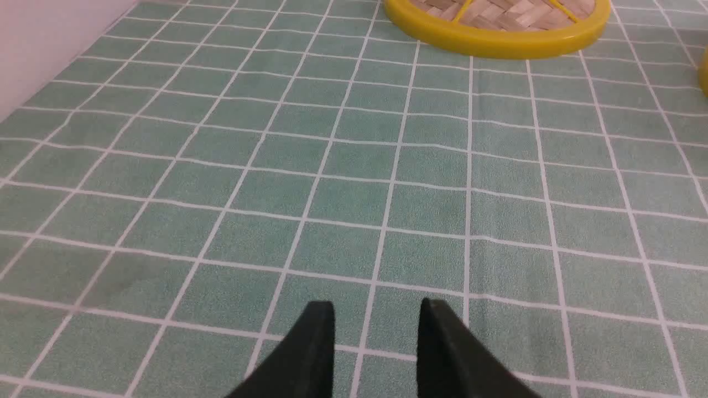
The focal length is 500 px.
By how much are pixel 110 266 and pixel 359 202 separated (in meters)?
0.15

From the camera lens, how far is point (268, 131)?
0.38 meters

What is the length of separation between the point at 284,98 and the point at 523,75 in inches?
8.21

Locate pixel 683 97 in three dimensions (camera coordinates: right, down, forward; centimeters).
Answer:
(27.1, -9.0, 41.7)

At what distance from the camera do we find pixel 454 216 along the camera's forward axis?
0.31m

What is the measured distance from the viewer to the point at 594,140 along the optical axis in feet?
1.22

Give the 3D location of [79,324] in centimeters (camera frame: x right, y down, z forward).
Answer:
(-14.1, 6.1, 25.4)

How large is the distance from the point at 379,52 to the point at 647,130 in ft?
0.77

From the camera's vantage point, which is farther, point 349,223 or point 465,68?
point 465,68

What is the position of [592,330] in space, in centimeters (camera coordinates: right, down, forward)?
(11.9, 6.4, 25.5)

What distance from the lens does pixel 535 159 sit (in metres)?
0.35

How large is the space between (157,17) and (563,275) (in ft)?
1.49

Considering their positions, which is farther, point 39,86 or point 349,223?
point 39,86

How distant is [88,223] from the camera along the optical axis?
304mm

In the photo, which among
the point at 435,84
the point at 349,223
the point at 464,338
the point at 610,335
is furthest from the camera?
the point at 435,84

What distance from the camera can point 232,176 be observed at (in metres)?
0.34

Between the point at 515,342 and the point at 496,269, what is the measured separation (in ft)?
0.15

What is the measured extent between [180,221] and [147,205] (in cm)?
2.8

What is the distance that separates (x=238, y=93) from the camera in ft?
1.35

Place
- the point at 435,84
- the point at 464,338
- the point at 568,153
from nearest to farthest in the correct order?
the point at 464,338
the point at 568,153
the point at 435,84

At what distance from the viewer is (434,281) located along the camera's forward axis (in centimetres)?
27.5

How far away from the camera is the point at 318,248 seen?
0.957ft

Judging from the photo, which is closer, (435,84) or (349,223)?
(349,223)
